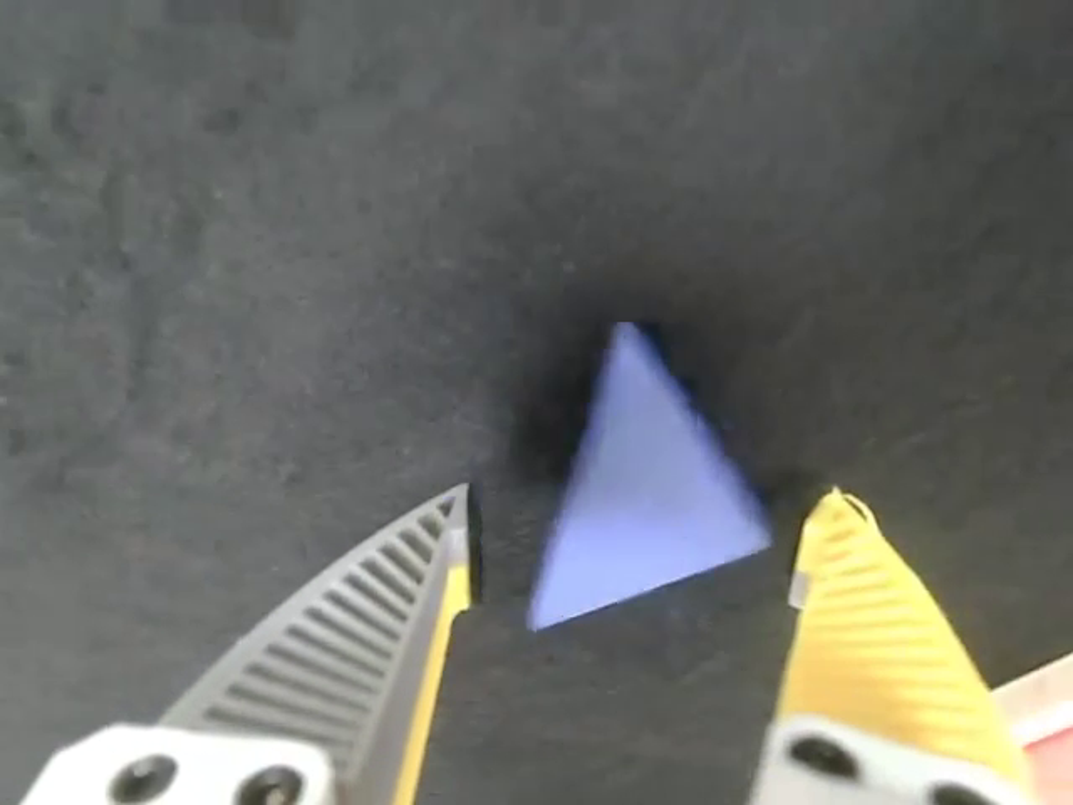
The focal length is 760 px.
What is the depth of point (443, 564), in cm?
10.8
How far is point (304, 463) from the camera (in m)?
0.134
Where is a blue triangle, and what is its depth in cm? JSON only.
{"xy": [661, 510], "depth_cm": 12.9}
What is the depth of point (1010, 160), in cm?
9.6
